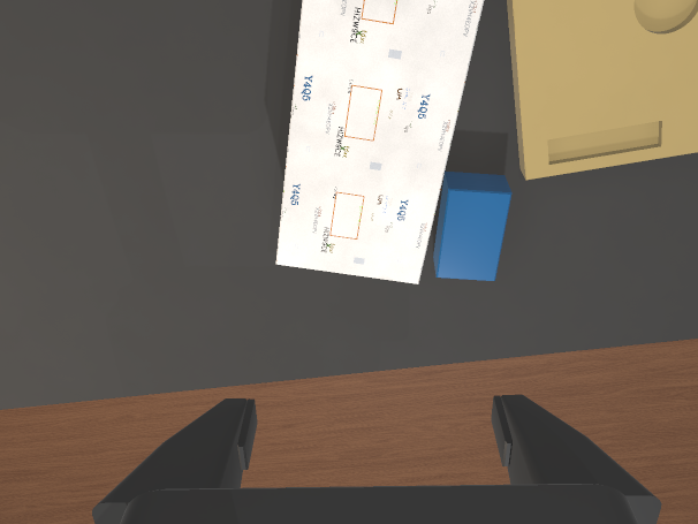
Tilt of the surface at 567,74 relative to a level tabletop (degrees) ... 0°
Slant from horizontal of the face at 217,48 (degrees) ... 0°
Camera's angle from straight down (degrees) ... 31°
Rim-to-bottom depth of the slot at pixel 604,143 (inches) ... 0.2 in
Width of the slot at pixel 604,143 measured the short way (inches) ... 0.8 in
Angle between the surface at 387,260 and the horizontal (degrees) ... 0°
